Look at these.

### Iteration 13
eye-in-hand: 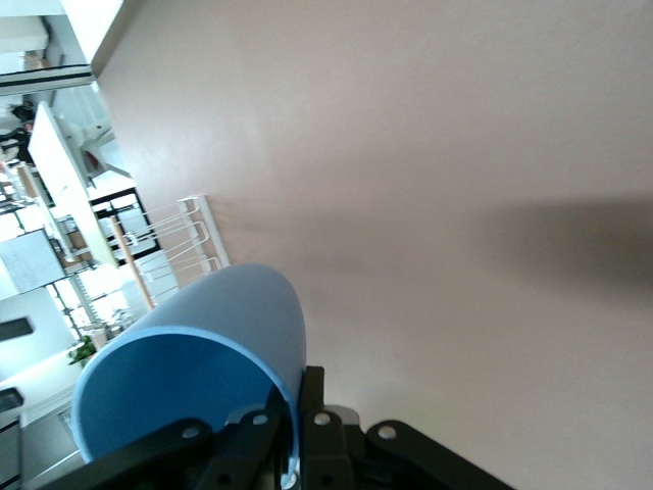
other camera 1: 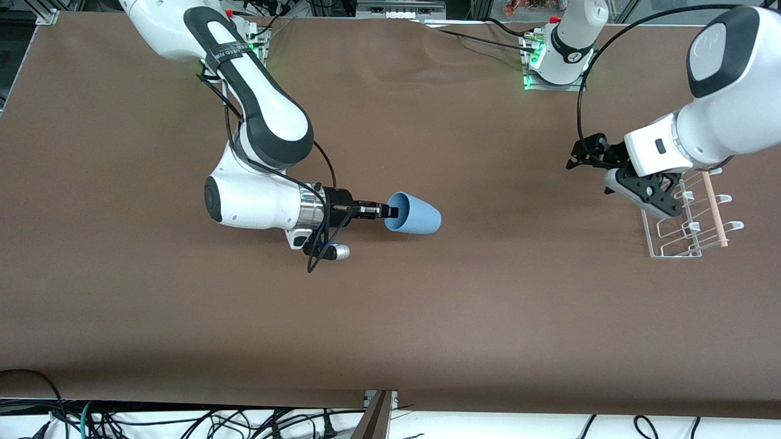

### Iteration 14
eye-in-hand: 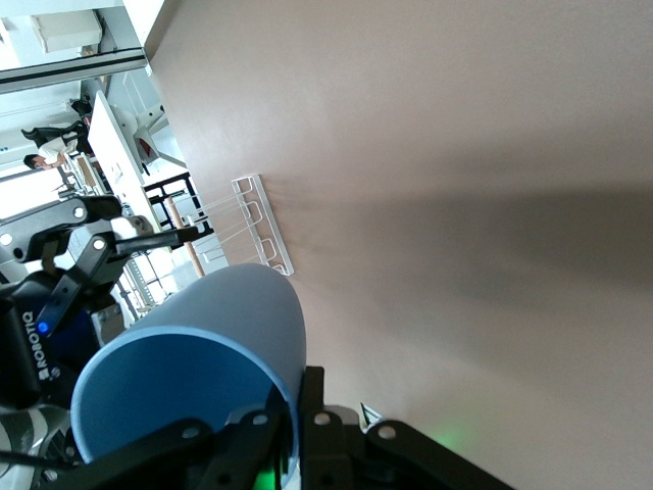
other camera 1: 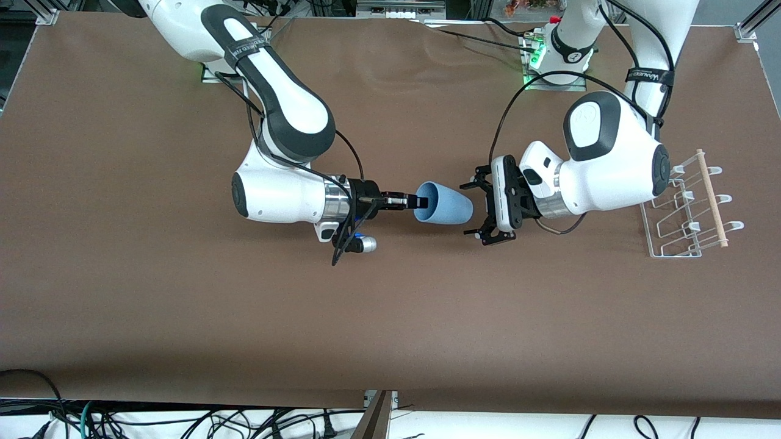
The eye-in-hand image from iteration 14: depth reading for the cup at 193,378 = 185 millimeters
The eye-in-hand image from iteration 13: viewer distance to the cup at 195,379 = 187 millimeters
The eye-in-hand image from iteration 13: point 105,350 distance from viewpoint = 125 millimeters
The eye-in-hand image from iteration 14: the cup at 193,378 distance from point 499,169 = 317 millimeters
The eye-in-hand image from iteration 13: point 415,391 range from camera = 543 millimeters
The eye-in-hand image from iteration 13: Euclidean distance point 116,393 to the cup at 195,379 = 44 millimeters
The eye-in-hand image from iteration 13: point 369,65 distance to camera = 386 millimeters
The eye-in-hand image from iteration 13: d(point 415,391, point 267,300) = 452 millimeters
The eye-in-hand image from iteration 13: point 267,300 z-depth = 153 millimeters
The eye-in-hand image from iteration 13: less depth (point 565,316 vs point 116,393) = point 116,393
